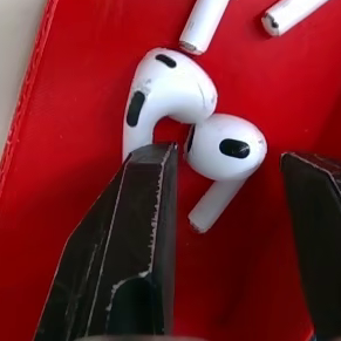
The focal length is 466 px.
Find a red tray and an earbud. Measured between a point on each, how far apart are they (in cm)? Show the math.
Red tray: pixel (53, 207), depth ≈ 10.8 cm
Earbud: pixel (226, 150), depth ≈ 10.0 cm
Difference across the image ≈ 4.2 cm
Depth difference = 10.8 − 10.0 = 0.8 cm
Straight-line distance = √(difference across the image² + depth difference²) = √(4.2² + 0.8²) = 4.3 cm
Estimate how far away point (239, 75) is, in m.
0.106
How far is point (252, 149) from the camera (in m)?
0.101
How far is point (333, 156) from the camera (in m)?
0.108
